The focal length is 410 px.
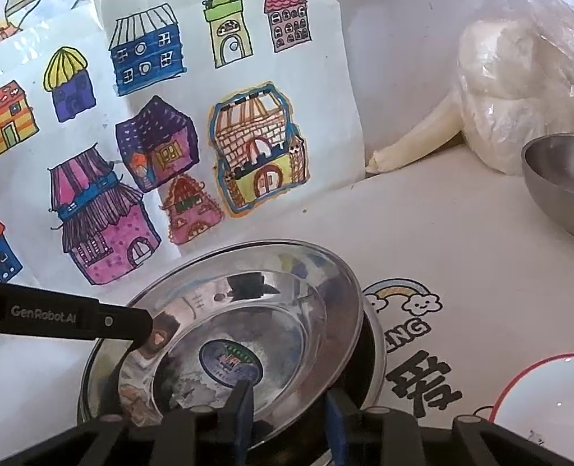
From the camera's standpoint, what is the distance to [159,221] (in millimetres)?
337

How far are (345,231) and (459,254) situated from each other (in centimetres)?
9.3

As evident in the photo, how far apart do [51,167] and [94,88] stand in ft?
0.23

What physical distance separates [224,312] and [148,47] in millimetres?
211

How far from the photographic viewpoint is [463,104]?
1.152 feet

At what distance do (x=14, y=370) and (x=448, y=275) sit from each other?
34.2cm

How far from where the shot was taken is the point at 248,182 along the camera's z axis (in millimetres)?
356

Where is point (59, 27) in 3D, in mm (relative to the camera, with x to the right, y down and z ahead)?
(-163, -158, 245)

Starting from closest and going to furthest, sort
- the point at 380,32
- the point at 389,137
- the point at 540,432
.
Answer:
the point at 540,432 < the point at 380,32 < the point at 389,137

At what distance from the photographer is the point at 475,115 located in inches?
13.51

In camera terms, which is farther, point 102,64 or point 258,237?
point 258,237

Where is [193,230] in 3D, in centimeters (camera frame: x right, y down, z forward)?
(-8.0, -0.3, 35.2)

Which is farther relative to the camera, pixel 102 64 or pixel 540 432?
pixel 102 64

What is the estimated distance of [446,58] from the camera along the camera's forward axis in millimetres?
392

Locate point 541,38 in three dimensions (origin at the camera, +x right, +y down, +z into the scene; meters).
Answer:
(0.214, -0.175, 0.279)

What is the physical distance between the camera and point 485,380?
0.18 meters

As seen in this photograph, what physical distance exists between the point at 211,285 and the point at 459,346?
140 millimetres

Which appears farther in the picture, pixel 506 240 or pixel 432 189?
pixel 432 189

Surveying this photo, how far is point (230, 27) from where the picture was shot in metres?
0.30

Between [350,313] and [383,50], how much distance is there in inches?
11.63

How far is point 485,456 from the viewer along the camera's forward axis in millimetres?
63

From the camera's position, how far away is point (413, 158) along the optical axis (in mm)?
387

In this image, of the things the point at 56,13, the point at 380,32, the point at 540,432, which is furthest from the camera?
the point at 380,32
